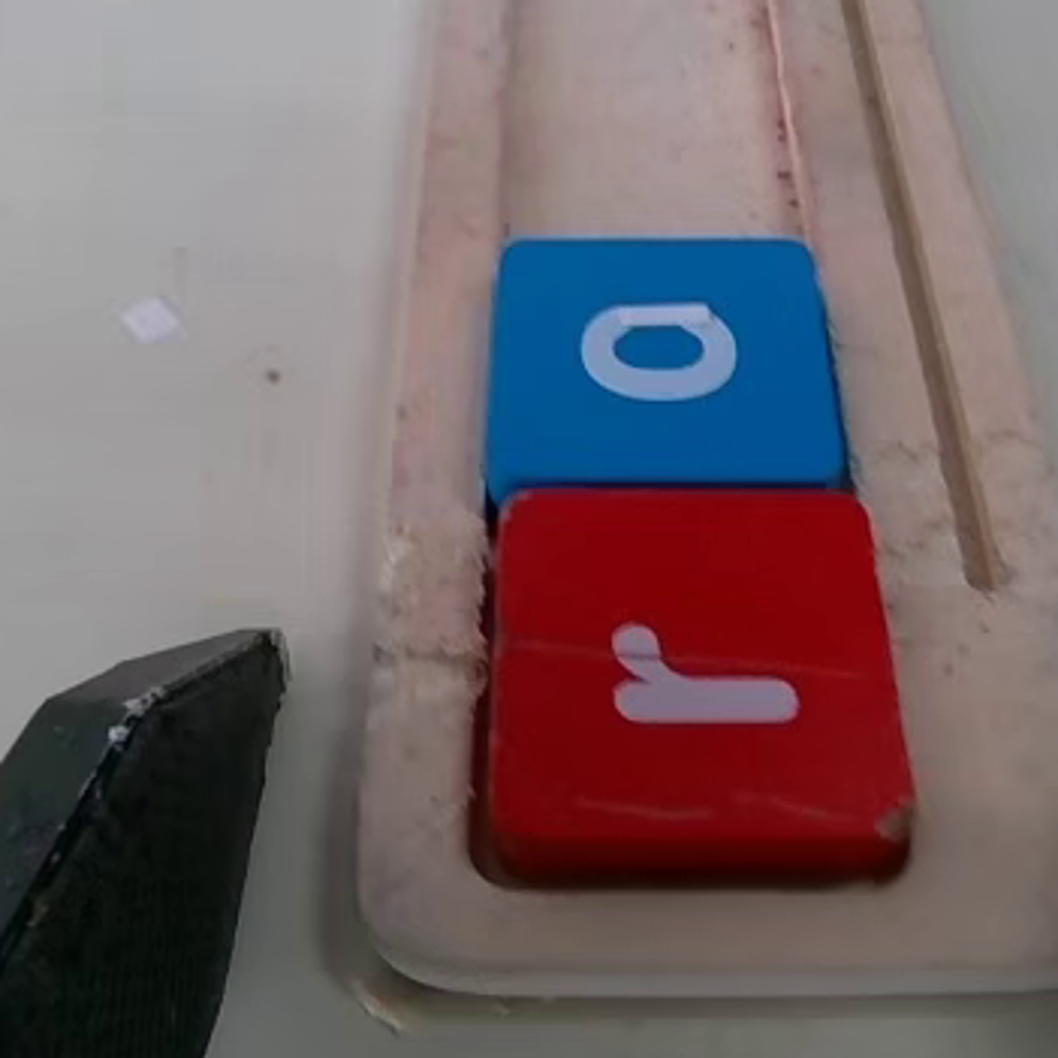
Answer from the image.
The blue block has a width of 0.030 metres.
